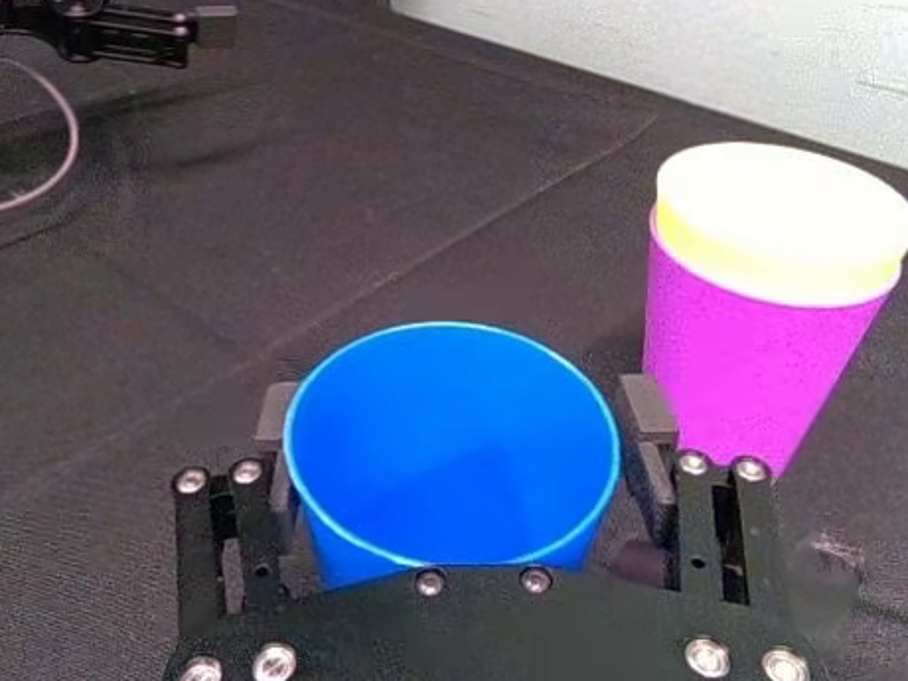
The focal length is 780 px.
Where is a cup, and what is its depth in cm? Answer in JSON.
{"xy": [451, 443], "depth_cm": 18.7}
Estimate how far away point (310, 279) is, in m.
0.330
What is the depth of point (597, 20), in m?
0.836
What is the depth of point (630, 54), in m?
0.822
